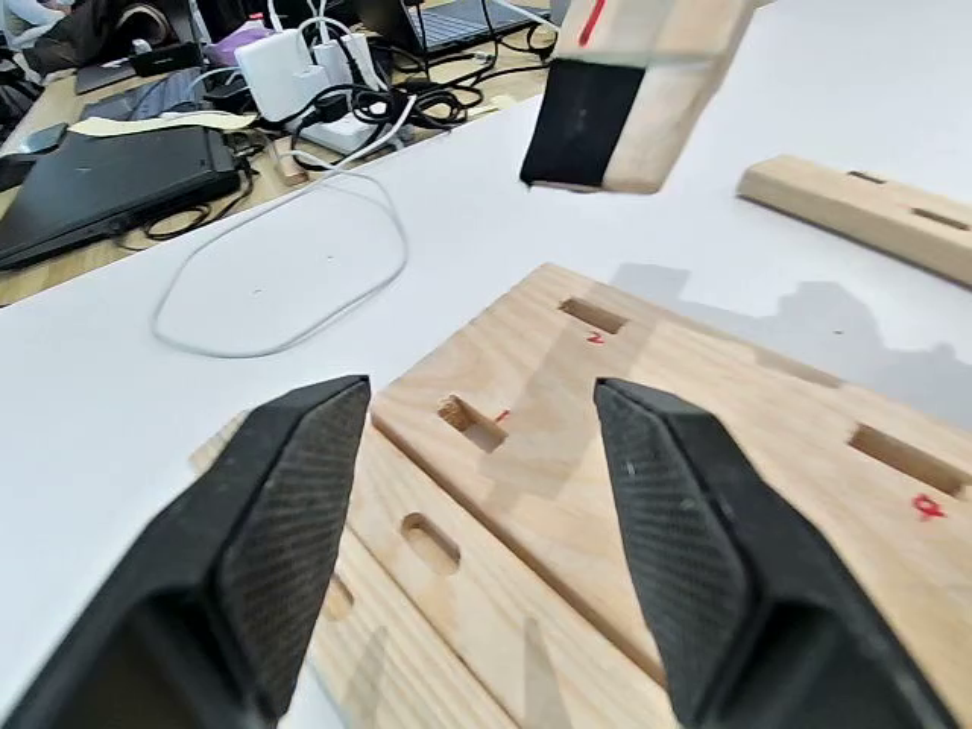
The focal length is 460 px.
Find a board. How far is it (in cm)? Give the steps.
Position in the image: (538, 656)
Opposite edges: (454, 650), (528, 568)
Apparent size = sqrt((528 - 454)^2 + (650 - 568)^2) = 110 px
Real size: about 3.5 cm
Distance = focal length * real size / apparent size = 460 * 3.5 / 110 = 14.6 cm
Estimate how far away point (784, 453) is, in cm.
17.3
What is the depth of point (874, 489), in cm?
16.0
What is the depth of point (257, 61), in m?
0.503
